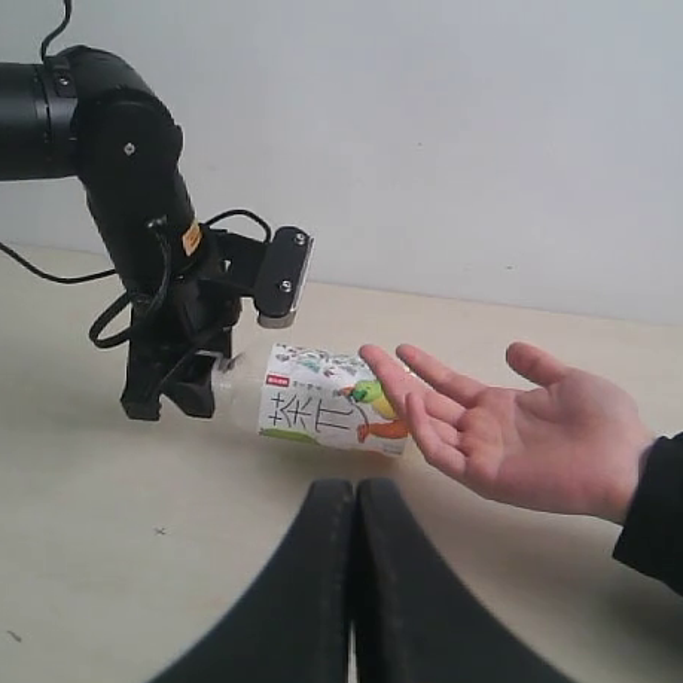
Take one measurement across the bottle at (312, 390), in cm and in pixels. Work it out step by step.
True size: about 6.5 cm
Edge pixels: (304, 441), (320, 350)
Size in the image = sqrt((320 - 304)^2 + (441 - 350)^2) = 92 px
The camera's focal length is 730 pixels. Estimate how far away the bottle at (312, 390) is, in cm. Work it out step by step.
Depth = focal length * true size / size in the image = 730 * 6.5 / 92 = 51.6 cm
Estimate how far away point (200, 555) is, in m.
0.490
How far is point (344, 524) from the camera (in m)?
0.099
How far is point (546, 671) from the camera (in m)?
0.068
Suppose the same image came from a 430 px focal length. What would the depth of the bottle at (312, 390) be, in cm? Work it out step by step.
Depth = focal length * true size / size in the image = 430 * 6.5 / 92 = 30.4 cm
